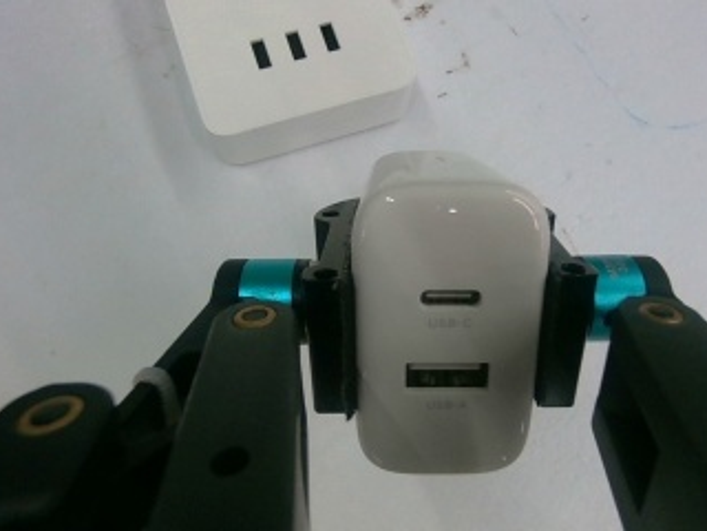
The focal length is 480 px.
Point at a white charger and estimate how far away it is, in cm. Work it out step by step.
Location: (451, 226)
Edges: (356, 313), (540, 313)
Apparent span = 540 - 356 = 184 px
Real span ≈ 3.3 cm
Depth = focal length · real span / apparent span = 480 · 3.3 / 184 = 8.6 cm
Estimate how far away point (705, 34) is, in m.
0.25
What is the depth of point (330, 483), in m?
0.19
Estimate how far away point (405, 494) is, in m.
0.19
